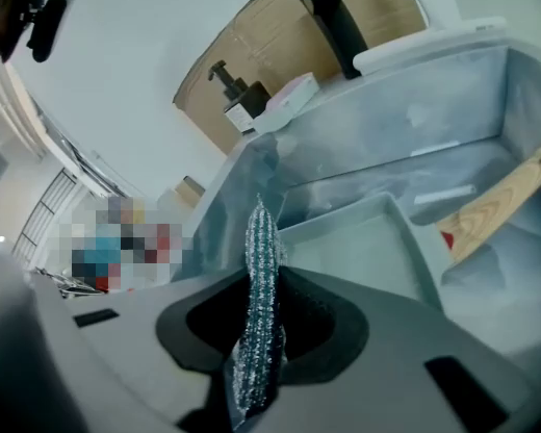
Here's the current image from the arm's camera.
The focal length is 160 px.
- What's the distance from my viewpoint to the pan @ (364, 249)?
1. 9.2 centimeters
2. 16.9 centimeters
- 2
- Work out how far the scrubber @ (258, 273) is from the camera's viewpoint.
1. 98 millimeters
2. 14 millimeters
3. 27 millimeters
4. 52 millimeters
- 1
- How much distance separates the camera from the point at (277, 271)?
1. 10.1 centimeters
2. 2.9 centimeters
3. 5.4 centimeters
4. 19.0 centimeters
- 1
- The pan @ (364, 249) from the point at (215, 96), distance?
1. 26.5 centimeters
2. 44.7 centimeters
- 2
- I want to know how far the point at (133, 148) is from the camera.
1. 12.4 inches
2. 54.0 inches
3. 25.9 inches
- 3
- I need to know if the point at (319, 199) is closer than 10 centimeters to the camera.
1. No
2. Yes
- 1
